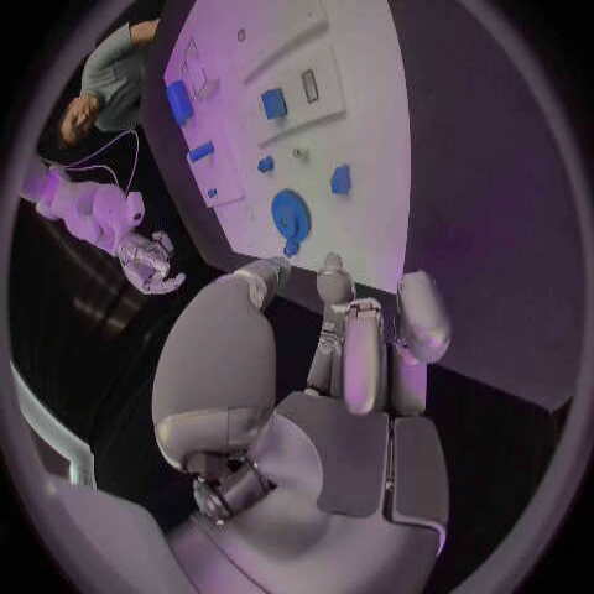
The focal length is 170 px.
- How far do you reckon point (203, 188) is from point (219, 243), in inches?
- 6.4 in or so.
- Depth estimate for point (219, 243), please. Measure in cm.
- About 44.4 cm.
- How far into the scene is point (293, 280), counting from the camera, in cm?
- I'd estimate 32.4 cm.
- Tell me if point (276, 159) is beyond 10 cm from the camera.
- yes
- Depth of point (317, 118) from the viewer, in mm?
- It's roughly 117 mm from the lens.
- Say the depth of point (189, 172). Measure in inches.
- Approximately 12.0 in.
